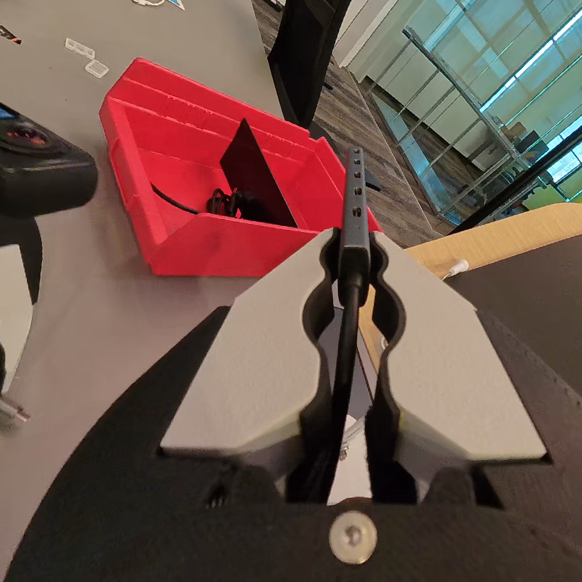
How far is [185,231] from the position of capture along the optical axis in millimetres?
340

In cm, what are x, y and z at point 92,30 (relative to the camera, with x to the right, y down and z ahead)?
(-31.8, -43.6, 68.4)

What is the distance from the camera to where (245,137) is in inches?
19.70

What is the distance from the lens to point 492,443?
0.202ft

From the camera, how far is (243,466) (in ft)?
0.215

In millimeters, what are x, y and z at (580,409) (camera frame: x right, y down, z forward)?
(54, 22, 64)

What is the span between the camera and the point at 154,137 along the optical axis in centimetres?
48.0

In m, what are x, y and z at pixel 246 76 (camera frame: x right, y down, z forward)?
(-0.099, -0.536, 0.963)

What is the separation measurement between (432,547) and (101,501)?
0.048 meters

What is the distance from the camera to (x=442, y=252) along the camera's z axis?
286 millimetres

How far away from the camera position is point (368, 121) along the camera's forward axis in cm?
403.4

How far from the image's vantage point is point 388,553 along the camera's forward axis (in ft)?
0.159

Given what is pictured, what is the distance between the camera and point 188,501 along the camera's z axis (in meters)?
0.061
